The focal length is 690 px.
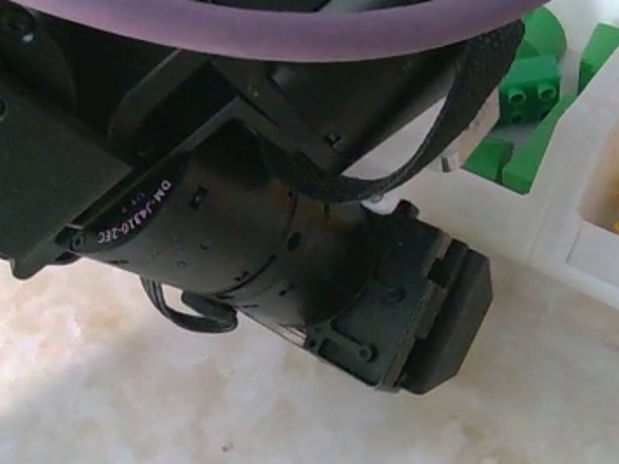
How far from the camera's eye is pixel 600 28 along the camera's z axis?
392 mm

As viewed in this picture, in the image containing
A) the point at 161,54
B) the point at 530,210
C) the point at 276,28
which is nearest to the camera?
the point at 276,28

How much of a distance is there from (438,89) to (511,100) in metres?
0.240

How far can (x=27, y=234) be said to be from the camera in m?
0.146

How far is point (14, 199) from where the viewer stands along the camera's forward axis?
0.452ft

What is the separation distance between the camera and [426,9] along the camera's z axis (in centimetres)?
12.5

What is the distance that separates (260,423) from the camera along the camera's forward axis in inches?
12.87

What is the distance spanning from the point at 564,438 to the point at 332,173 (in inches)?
7.43

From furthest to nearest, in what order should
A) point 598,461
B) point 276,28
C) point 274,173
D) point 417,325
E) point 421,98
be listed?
point 598,461
point 417,325
point 274,173
point 421,98
point 276,28

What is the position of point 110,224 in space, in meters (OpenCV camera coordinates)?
(-0.047, -0.002, 0.162)

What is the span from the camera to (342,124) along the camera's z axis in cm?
15.9

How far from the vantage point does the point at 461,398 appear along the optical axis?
12.35 inches

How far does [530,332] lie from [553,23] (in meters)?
0.199

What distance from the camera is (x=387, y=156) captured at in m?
0.181

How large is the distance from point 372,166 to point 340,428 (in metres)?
0.172

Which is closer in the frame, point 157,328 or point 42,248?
point 42,248

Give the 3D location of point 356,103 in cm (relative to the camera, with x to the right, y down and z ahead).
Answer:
(1.1, -2.9, 15.7)

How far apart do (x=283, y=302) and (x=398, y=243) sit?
0.050 metres

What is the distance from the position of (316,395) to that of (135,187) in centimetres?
19.7

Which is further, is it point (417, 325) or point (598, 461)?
point (598, 461)

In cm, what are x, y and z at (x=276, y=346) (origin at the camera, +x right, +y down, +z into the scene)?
(-1.7, 5.8, 35.0)

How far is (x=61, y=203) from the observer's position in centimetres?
14.2

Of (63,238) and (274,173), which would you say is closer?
(63,238)
